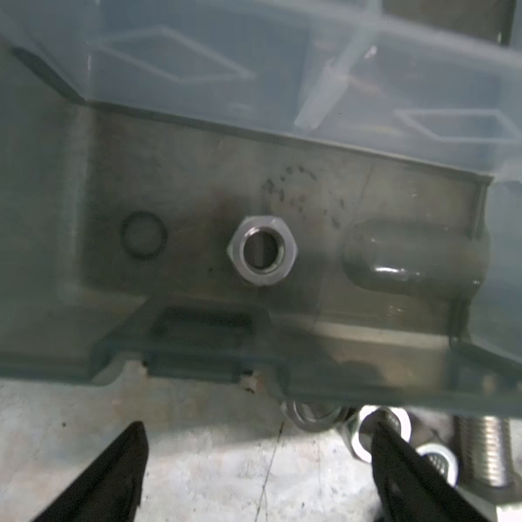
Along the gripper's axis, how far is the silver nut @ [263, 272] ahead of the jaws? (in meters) Around 0.026 m
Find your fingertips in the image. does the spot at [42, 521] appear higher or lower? Lower
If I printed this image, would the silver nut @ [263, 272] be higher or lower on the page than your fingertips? Higher
